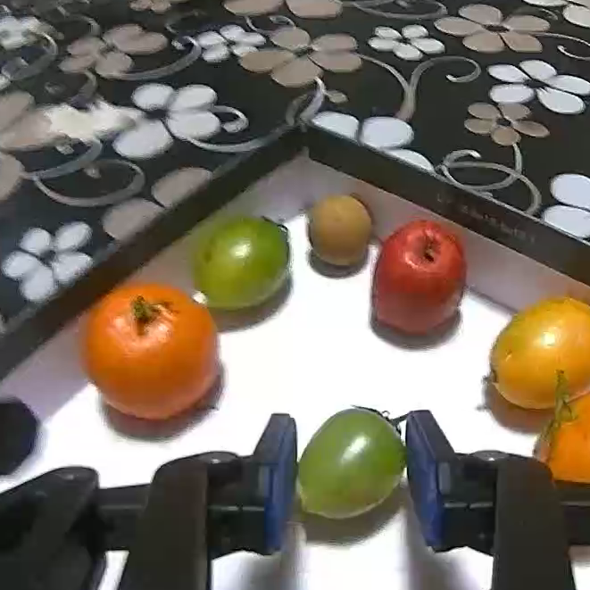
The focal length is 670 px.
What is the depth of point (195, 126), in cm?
32.7
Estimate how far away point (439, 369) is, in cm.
21.3
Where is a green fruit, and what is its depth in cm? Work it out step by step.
Position in the image: (353, 461)
Edges: (305, 510), (391, 425)
Span in pixels = sqrt((391 - 305)^2 + (510 - 425)^2) = 121 px
Physical span ≈ 2.8 cm
Distance = focal length * physical span / span in pixels = 670 * 2.8 / 121 = 15.5 cm
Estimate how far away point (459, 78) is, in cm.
35.0
